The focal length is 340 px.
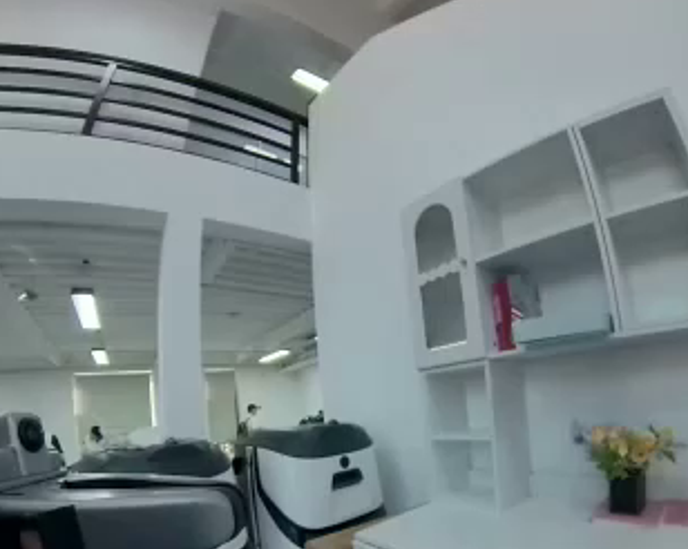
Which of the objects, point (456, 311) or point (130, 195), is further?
point (130, 195)

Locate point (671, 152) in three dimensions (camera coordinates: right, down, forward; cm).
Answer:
(97.6, -47.6, 81.2)

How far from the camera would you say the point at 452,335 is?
1.103 metres

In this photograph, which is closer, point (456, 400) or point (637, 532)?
point (637, 532)

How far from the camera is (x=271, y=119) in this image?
2.943m

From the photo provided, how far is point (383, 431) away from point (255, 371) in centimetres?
401.0

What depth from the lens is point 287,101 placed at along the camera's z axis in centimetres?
308.0

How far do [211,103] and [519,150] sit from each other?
91.74 inches

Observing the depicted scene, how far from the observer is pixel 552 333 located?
29.29 inches

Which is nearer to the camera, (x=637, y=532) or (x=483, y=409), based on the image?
(x=637, y=532)

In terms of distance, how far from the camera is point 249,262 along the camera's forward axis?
287.5 cm

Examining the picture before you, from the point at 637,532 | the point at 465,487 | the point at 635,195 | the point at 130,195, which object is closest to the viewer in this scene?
the point at 637,532

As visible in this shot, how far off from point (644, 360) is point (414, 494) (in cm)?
115.2

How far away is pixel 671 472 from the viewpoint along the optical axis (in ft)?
1.877

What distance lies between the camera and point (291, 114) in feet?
9.737

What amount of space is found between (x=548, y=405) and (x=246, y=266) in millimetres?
2555

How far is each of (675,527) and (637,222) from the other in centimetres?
81.5

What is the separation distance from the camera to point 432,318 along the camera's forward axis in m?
1.184

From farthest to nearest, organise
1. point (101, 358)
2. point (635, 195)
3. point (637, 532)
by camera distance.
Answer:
point (101, 358), point (635, 195), point (637, 532)

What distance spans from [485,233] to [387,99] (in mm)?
1313

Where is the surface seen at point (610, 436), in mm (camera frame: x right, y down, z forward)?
(634, 348, 585)

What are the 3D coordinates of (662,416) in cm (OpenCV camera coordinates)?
(91.2, 34.3, 65.4)

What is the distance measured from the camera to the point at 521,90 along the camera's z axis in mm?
1320
